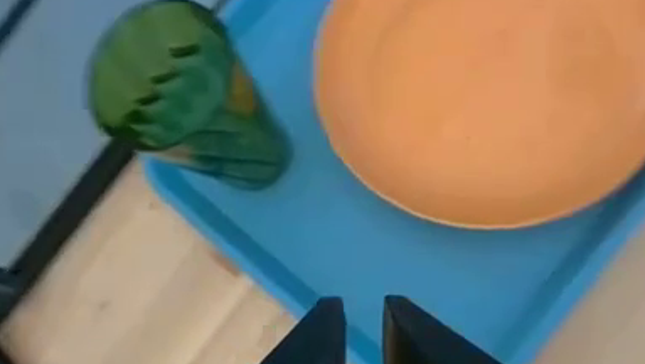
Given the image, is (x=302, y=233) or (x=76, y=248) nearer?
(x=302, y=233)

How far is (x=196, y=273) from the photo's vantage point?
44.1 cm

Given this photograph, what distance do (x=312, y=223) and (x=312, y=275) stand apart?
0.134 feet

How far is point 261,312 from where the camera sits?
0.421 meters

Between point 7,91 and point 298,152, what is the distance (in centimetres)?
158.2

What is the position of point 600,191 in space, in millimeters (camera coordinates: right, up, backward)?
(179, -6, -356)

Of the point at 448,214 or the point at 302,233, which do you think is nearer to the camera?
the point at 448,214

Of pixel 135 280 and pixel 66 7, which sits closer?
pixel 135 280

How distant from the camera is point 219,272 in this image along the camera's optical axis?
0.437 metres

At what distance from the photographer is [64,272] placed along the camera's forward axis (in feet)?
1.534

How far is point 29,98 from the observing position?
5.419ft

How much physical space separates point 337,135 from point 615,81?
0.196m

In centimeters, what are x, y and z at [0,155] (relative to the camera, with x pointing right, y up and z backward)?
(-97.5, 7.9, -162.7)

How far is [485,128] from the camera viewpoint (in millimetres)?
406

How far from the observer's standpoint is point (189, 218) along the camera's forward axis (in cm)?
43.3

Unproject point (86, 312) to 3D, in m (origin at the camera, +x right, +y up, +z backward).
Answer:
(-0.203, -0.112, -0.455)

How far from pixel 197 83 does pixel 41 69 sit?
5.040ft

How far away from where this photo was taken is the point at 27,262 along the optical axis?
1.525ft

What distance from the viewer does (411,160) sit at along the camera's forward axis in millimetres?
411

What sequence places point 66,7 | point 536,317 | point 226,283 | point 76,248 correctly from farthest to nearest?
point 66,7 > point 76,248 > point 226,283 > point 536,317

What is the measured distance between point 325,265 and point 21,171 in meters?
1.489

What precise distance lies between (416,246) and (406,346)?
0.325 metres

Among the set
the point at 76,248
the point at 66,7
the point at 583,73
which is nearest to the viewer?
the point at 583,73
